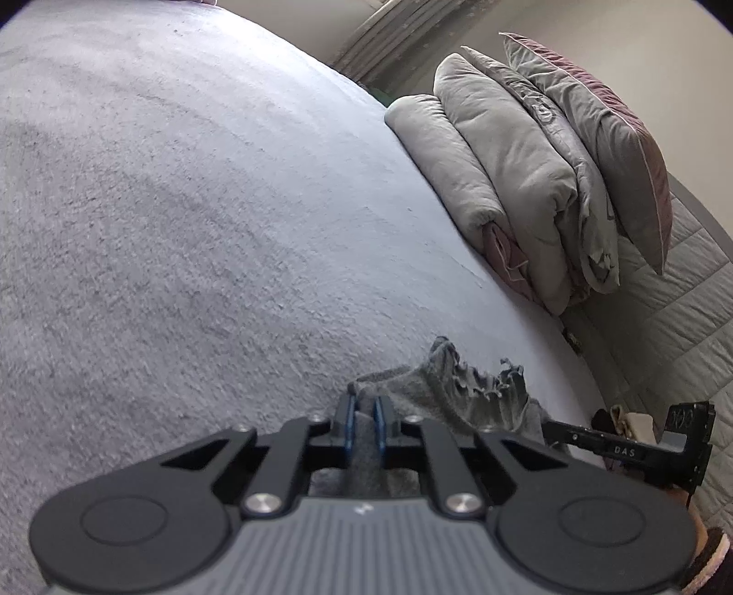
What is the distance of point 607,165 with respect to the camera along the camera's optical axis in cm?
45.1

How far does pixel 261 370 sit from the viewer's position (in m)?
0.14

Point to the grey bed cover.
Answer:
(183,229)

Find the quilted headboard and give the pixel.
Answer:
[678, 321]

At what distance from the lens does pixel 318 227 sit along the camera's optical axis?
0.24 metres

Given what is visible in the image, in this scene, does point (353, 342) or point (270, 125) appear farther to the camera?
point (270, 125)

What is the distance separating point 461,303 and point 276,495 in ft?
1.06

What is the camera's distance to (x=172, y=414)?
102mm

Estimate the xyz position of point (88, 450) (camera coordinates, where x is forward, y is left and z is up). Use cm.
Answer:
(7.3, 8.3, -3.9)

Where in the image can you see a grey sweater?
(458, 394)

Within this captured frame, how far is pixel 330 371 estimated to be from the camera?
17.0cm

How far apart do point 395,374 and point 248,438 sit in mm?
127

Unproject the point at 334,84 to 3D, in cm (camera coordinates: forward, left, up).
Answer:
(74.7, 7.7, 62.5)

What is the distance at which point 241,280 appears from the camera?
162 millimetres

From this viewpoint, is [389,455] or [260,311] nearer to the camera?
[389,455]

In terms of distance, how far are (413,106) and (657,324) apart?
2.839 feet

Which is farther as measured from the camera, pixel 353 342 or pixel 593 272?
pixel 593 272

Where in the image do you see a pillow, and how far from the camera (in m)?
(527, 183), 0.493 m

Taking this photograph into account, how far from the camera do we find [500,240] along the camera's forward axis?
1.879ft

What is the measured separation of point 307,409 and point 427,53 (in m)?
2.39

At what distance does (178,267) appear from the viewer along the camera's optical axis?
0.453ft
